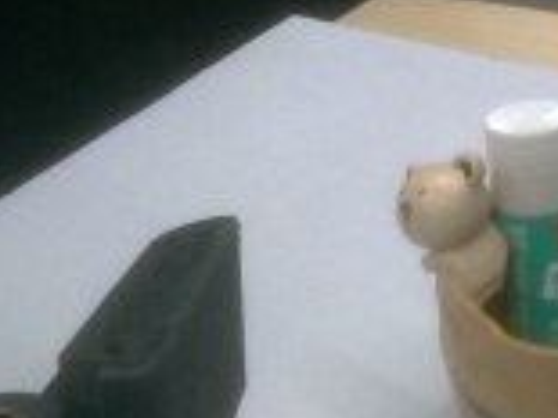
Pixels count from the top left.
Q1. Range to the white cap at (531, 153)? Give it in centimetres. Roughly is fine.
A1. roughly 21 centimetres

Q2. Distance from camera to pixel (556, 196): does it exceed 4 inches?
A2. yep

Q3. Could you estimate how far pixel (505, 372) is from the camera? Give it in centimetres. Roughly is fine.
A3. roughly 20 centimetres

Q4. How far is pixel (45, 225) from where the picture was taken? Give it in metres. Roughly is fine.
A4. roughly 0.47 metres

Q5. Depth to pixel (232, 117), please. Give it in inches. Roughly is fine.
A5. roughly 20 inches

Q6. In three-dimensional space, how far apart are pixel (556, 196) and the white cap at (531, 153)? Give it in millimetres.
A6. roughly 16 millimetres

